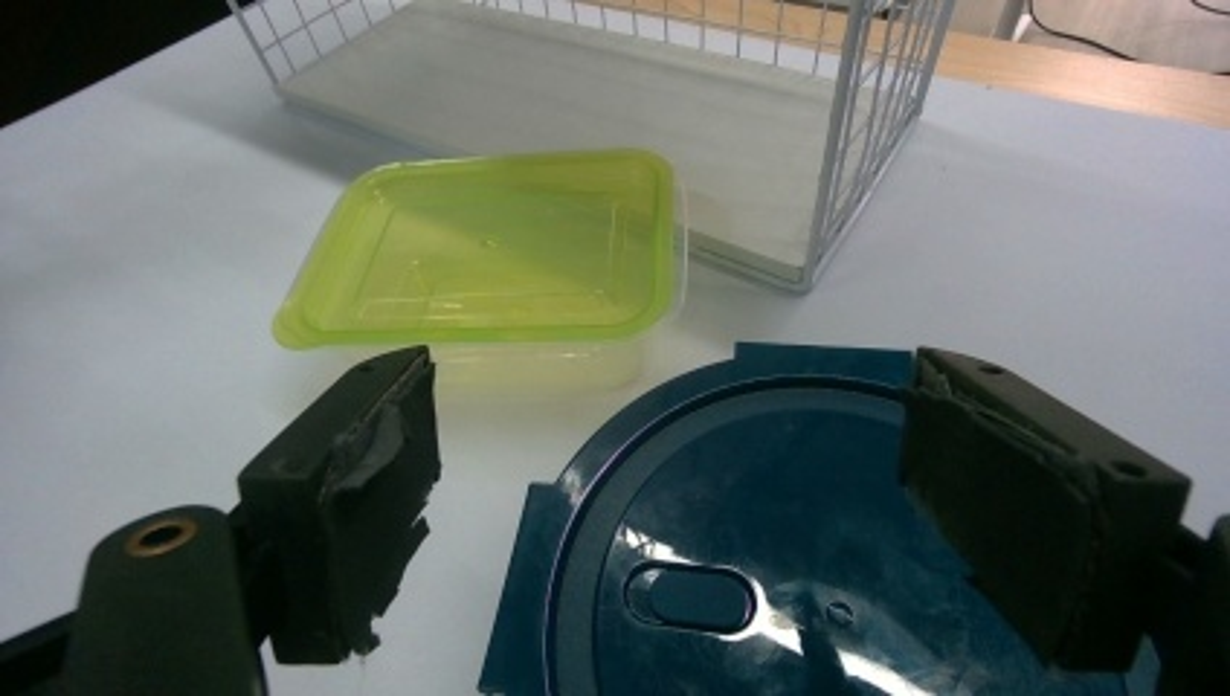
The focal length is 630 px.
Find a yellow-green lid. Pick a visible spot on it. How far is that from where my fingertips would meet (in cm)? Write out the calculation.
Where the fingertips would meet: pixel (663, 384), depth ≈ 11.2 cm
Yellow-green lid: pixel (488, 250), depth ≈ 26.5 cm
Ahead = object depth - fingertip depth = 26.5 - 11.2 = 15.3 cm
Right of the fingertips ≈ -6.1 cm
Down from the fingertips ≈ -4.7 cm
Total distance = √(ahead² + right² + down²) = √(15.3² + (-6.1)² + (-4.7)²) = 17.1 cm
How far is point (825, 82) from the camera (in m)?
0.36
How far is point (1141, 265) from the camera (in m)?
0.28
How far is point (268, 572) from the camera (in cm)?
6.3
